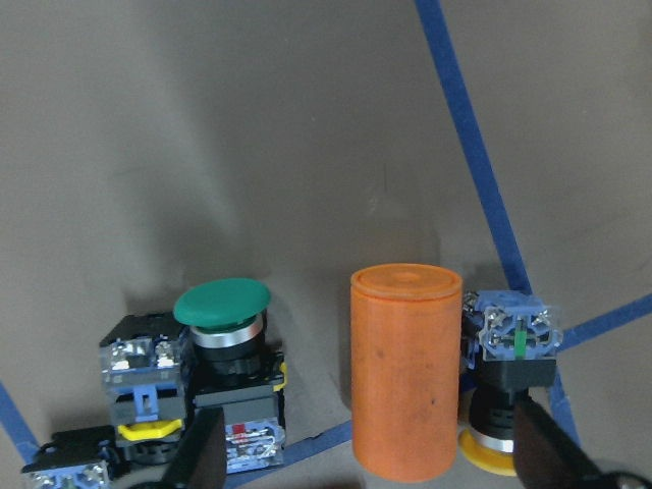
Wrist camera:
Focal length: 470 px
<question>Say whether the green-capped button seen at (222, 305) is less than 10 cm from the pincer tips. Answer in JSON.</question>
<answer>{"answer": true}</answer>
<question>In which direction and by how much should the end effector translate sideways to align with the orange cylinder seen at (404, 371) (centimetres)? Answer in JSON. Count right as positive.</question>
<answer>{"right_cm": 1.8}</answer>
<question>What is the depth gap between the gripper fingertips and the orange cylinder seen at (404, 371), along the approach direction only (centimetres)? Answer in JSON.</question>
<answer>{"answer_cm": 3.0}</answer>
